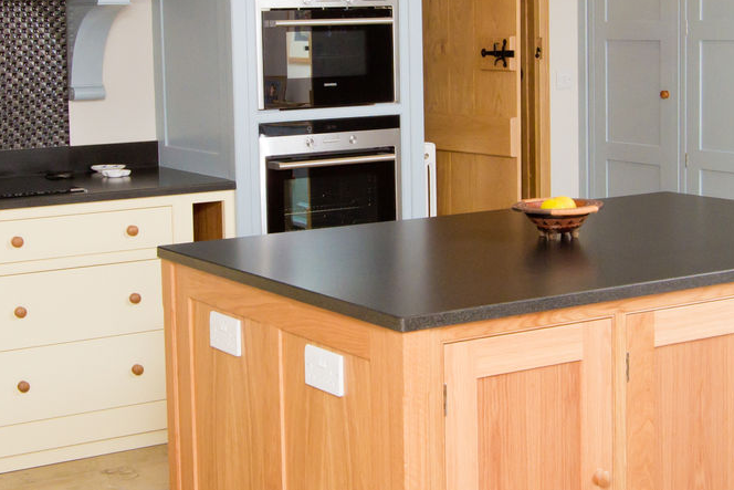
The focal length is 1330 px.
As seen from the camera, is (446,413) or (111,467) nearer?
(446,413)

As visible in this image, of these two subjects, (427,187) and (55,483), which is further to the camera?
(427,187)

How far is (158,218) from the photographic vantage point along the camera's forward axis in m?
4.67

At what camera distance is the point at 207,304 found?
10.4 feet

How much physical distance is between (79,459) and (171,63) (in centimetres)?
155

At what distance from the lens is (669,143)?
6.00m

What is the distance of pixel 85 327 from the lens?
4582 millimetres

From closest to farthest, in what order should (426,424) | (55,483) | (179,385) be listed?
(426,424) < (179,385) < (55,483)

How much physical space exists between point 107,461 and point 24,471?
275 millimetres

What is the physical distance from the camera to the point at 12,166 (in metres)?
5.03

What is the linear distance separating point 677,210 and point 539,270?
988mm

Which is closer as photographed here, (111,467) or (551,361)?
(551,361)

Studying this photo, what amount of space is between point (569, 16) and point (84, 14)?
2481 millimetres

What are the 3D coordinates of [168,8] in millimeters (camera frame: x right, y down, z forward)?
(-773, -921, 5140)

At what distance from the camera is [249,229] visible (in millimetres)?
4893

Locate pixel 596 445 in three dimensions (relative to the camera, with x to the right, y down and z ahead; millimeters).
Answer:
(478, 414, 2827)

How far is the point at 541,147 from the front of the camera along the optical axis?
6388 mm

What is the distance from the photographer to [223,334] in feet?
10.2

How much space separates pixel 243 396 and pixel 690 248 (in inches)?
43.3

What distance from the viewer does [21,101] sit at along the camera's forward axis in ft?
16.5

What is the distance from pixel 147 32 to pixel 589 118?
2271 millimetres

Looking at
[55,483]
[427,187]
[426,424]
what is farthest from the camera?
[427,187]

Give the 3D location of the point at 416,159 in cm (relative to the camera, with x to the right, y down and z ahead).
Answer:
(19, -34, 525)
